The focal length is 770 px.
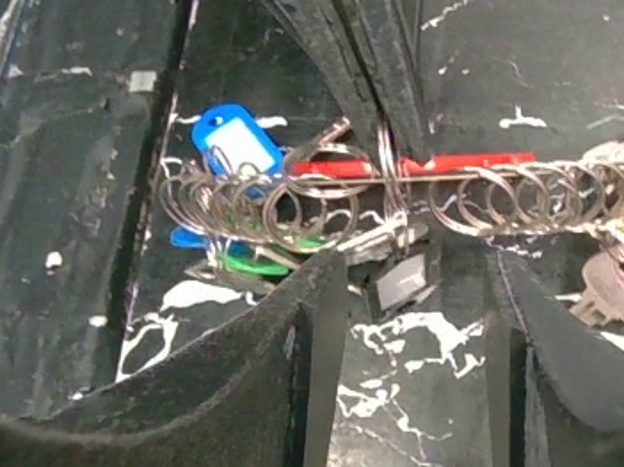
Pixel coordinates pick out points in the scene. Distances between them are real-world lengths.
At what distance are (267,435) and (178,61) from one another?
0.793ft

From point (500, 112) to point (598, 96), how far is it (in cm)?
3.6

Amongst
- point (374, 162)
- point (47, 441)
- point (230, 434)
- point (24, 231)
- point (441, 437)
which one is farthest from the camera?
point (24, 231)

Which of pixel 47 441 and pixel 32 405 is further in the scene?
pixel 32 405

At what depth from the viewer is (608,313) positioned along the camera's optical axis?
0.231m

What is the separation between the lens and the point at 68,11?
0.330 meters

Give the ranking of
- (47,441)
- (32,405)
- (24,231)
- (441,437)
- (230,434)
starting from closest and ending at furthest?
1. (47,441)
2. (230,434)
3. (441,437)
4. (32,405)
5. (24,231)

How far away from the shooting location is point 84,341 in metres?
0.283

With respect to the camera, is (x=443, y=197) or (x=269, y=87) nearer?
(x=443, y=197)

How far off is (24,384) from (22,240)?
0.170 feet

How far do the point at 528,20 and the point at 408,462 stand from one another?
165 millimetres

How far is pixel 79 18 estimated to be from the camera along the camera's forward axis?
32.8 cm

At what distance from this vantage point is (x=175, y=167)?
11.57 inches

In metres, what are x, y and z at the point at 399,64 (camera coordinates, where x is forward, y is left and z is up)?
(0.158, -0.018, 0.035)

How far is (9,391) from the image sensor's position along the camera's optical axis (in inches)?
11.14

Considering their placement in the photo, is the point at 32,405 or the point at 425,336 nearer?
the point at 425,336

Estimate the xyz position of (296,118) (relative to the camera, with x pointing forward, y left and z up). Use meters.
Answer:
(0.288, 0.005, 0.043)

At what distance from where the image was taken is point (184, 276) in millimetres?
279

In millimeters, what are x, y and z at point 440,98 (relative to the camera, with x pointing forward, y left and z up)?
(278, -47, 50)

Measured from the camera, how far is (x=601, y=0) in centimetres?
27.6

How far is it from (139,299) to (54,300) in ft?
0.105

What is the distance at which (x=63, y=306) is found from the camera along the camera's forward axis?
0.289 meters

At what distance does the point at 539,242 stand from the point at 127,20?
7.41 inches
